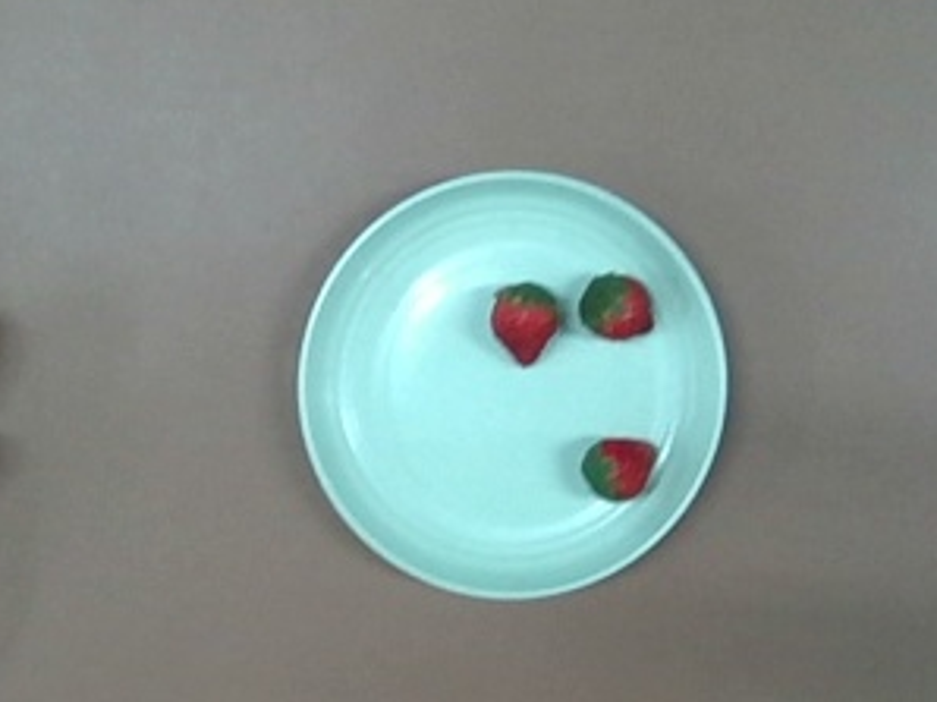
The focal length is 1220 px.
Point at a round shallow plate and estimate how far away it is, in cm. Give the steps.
Location: (444, 448)
Opposite edges: (514, 171), (514, 596)
Size in the image = 596 - 171 = 425 px
Actual size ~ 19.9 cm
Distance = focal length * actual size / size in the image = 1220 * 19.9 / 425 = 57.1 cm
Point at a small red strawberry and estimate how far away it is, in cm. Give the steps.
Location: (523, 306)
Opposite edges: (525, 284), (525, 363)
Size in the image = 363 - 284 = 79 px
Actual size ~ 3.6 cm
Distance = focal length * actual size / size in the image = 1220 * 3.6 / 79 = 55.6 cm
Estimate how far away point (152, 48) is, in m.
0.573
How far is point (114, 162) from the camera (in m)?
0.582
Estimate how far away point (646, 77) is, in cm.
56.5
